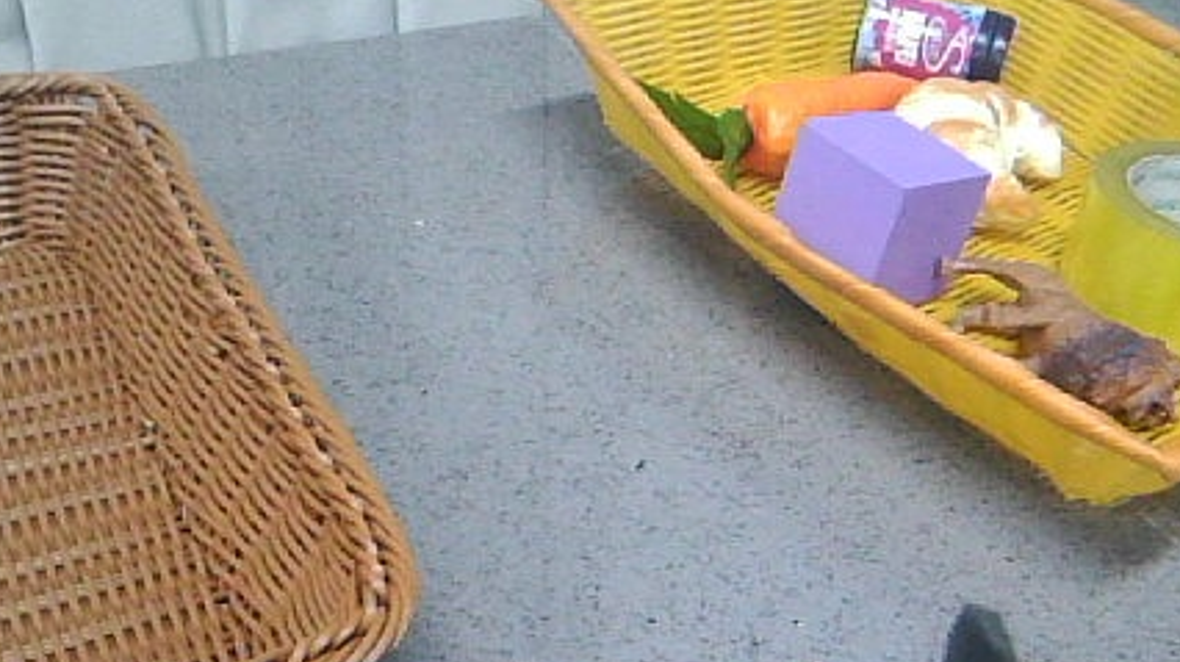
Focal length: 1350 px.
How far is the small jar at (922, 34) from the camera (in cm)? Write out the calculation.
True span ≈ 7.5 cm
Endpoints: (861, 25), (1006, 47)
Span in pixels = √((1006 − 861)² + (47 − 25)²) = 147 px
Distance from the camera = focal length × true span / span in pixels = 1350 × 7.5 / 147 = 68.9 cm
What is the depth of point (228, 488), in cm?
41.6
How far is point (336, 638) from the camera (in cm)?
33.0
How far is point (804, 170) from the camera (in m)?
0.561
